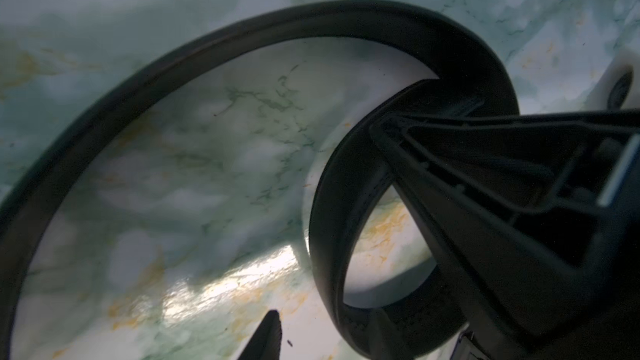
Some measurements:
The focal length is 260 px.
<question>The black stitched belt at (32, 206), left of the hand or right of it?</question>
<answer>left</answer>
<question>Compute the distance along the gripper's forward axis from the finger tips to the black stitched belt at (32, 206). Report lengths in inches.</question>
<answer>~0.3 in</answer>
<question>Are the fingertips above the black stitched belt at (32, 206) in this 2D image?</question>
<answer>no</answer>
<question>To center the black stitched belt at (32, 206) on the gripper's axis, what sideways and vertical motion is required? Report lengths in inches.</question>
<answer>3.7 in left, then 1.7 in up</answer>
